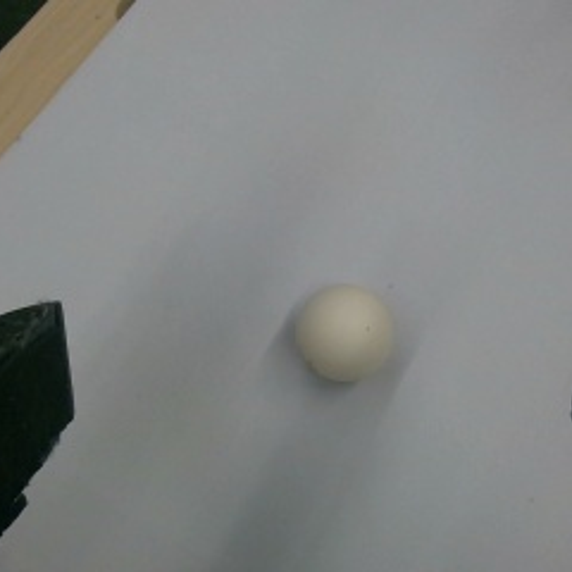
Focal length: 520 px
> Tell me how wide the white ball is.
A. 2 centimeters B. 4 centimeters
B
